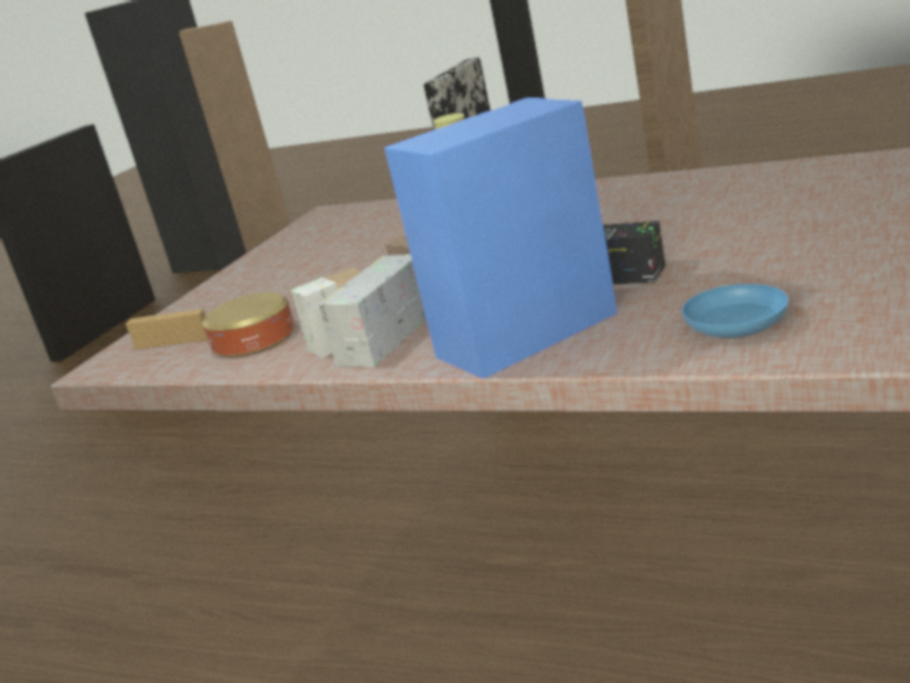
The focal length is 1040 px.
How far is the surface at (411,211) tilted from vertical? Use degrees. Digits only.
0
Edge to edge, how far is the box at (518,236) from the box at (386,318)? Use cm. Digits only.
5.2
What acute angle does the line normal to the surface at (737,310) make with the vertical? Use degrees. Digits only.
1
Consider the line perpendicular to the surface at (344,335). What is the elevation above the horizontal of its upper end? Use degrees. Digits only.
0
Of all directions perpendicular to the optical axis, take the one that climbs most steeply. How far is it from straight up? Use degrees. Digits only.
22
